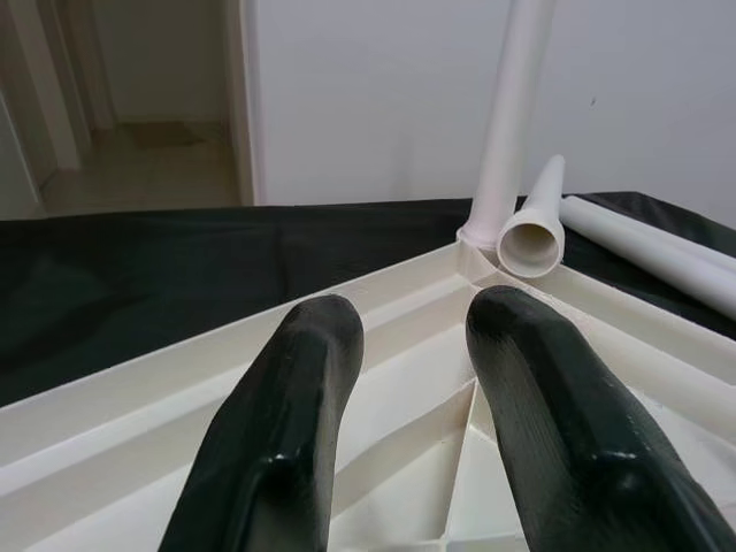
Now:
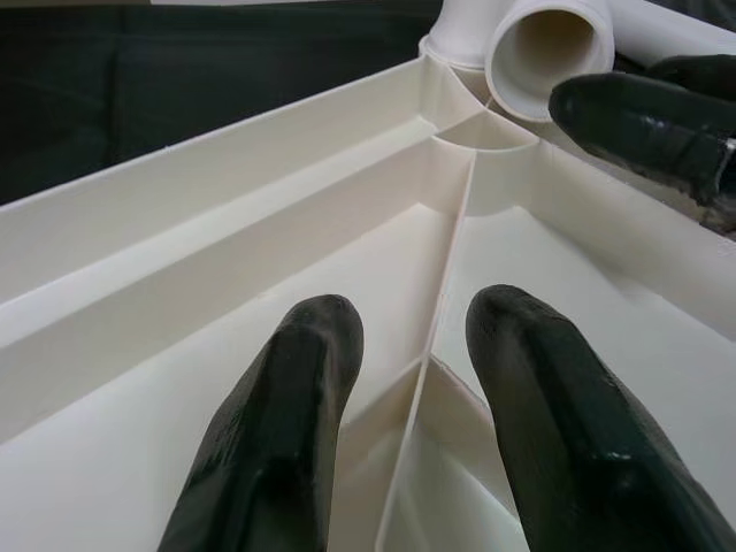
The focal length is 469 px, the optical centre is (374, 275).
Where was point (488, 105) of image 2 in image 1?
[499, 268]
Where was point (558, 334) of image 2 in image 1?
on the gripper
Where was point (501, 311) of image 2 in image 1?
on the gripper
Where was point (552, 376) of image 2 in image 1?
on the gripper
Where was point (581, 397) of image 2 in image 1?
on the gripper
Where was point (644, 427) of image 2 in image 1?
on the gripper
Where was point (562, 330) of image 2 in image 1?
on the gripper
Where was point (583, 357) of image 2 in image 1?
on the gripper
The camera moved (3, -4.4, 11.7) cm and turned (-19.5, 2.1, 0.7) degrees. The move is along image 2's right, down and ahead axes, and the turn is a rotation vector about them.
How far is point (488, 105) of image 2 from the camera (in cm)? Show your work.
Match in image 1: (499, 268)
Lens distortion: small
Corrected for the turn = (499, 268) rotated by (19.5, -2.1, -0.7) degrees = (487, 100)
Disparity in y = 100 - 105 = -5 px, too small to triangulate
Depth by eye ≈ 20.8 cm
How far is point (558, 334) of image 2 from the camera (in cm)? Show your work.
Match in image 1: it moves with the camera, so can't triangulate
Depth by eye ≈ 7.2 cm
